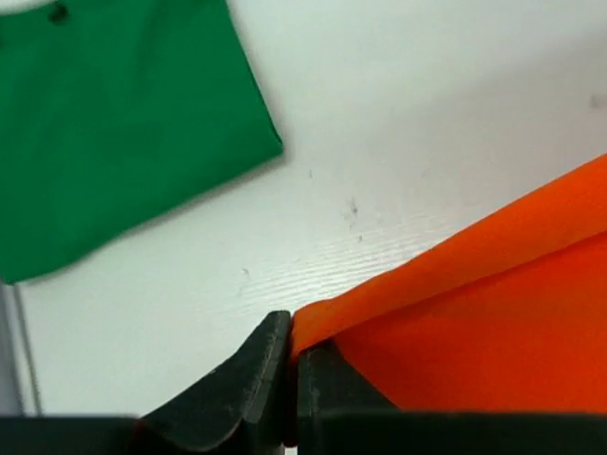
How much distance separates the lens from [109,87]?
1.440 ft

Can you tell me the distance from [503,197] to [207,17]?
0.871 ft

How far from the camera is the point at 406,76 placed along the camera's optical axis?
0.42 metres

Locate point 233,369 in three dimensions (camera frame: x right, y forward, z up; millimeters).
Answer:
(-13, 99, -26)

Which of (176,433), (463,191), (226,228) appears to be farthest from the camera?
(226,228)

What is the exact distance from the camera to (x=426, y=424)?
0.108 feet

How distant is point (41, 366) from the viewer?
43.7 cm

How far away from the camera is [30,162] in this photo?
17.10 inches

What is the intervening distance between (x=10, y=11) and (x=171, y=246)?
0.26 meters

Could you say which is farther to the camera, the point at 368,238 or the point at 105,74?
the point at 105,74

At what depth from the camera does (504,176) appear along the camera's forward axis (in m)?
0.39

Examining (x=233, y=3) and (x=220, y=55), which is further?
(x=233, y=3)

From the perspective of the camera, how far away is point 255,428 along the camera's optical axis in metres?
0.07

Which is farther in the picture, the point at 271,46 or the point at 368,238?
the point at 271,46

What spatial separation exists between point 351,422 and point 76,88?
0.47 metres

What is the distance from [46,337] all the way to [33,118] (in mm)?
178

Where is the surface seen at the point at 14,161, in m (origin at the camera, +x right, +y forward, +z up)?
(-0.230, 0.434, 0.052)

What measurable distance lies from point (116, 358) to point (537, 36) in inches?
16.08

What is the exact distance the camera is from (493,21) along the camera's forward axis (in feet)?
1.35

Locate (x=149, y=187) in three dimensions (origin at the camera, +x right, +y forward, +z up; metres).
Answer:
(-0.119, 0.420, 0.030)

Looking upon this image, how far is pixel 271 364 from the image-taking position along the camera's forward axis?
101 millimetres

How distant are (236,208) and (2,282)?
21.6cm

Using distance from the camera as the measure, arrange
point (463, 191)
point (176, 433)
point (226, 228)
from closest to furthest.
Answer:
point (176, 433) → point (463, 191) → point (226, 228)
